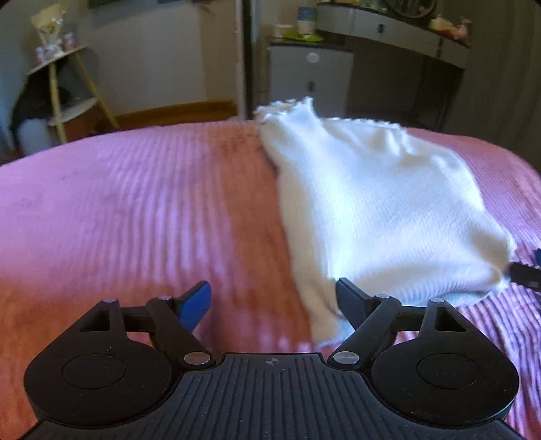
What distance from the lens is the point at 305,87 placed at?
109.6cm

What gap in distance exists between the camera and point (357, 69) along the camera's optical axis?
1.37m

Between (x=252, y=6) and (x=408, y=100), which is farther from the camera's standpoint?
(x=408, y=100)

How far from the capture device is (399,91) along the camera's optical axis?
1.47 meters

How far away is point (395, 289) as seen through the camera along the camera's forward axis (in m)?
0.15

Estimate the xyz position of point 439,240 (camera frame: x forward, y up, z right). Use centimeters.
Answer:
(16.9, -1.5, 13.6)

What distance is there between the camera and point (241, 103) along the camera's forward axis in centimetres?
131.6

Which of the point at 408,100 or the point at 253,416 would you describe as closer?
the point at 253,416

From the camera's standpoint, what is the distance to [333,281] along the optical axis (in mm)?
156

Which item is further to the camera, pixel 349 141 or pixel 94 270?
pixel 349 141

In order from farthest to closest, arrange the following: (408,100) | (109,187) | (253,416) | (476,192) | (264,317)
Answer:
(408,100) → (109,187) → (476,192) → (264,317) → (253,416)

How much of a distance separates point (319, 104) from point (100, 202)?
1171 mm

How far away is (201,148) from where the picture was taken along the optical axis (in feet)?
1.06

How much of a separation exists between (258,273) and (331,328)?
7.5 cm

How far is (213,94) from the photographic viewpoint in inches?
60.53

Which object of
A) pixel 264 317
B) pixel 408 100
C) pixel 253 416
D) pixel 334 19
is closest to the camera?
pixel 253 416

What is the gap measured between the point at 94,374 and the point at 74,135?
1908mm

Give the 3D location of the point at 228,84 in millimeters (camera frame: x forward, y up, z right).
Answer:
(1494, 921, -278)

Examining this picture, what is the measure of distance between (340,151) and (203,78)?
1.56 metres

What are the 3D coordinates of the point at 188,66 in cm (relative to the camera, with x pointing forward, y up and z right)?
(136.4, 102.4, -53.5)

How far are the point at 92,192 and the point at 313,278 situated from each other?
0.926 feet

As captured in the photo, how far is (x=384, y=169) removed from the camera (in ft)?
0.77

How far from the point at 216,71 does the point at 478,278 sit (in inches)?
67.46
